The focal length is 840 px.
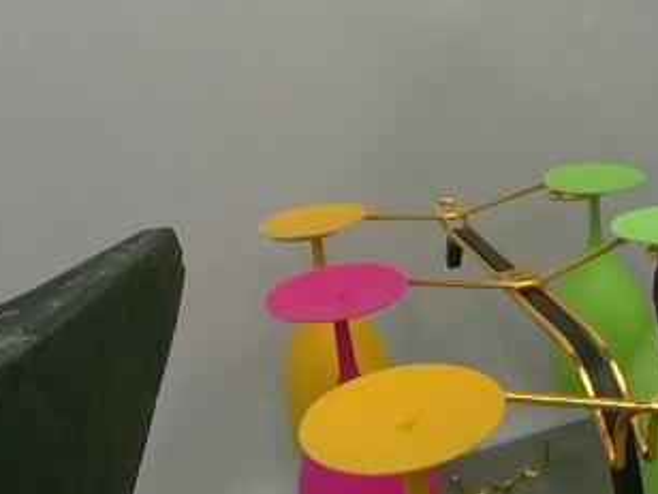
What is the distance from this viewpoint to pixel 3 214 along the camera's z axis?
0.685m

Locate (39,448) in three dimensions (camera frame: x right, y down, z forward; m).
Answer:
(-0.033, 0.023, 0.103)

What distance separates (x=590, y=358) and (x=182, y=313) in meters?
0.436

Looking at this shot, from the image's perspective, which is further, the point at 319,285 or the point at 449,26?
the point at 449,26

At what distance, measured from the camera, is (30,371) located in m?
0.100

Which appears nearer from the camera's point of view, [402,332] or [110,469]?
[110,469]

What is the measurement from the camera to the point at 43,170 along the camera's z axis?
0.679 meters

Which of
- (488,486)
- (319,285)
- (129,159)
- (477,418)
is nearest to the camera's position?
(477,418)

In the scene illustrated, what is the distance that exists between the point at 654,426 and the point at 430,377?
9.4 centimetres

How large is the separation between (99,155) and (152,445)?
259 millimetres

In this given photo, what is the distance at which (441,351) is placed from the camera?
31.20 inches

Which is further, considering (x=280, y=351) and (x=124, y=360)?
(x=280, y=351)

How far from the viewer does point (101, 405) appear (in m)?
0.121

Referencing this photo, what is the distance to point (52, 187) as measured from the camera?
0.684 meters

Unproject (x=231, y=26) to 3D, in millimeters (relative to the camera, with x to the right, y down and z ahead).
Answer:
(-77, -177, 670)

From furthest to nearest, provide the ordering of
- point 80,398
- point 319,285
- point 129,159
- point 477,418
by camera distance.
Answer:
point 129,159 → point 319,285 → point 477,418 → point 80,398

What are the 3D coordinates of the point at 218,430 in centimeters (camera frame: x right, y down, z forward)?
(-9.4, 16.0, 77.3)

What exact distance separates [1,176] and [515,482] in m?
0.474

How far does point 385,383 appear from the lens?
1.098 feet

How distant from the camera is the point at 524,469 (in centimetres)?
76.2

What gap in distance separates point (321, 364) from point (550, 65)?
0.342 m

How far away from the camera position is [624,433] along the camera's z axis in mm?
327

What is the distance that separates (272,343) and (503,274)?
1.104 feet
